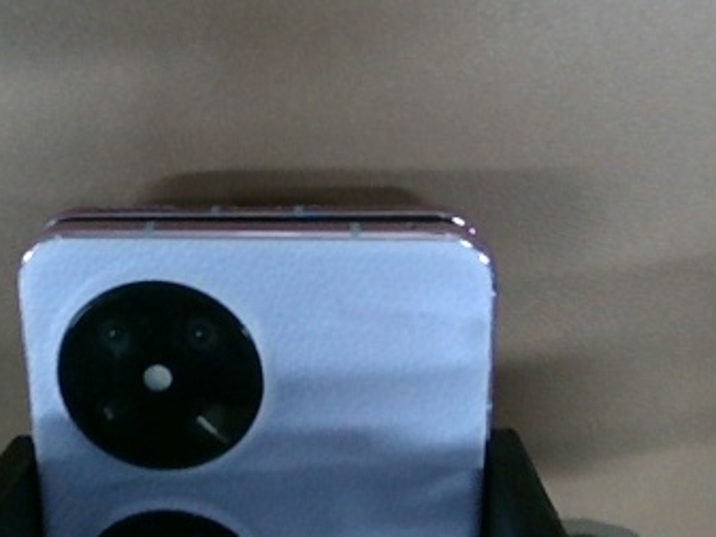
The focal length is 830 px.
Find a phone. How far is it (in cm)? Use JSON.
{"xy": [261, 382], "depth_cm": 12.8}
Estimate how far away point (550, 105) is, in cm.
14.6
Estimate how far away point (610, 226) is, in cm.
15.3
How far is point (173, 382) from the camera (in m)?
0.128
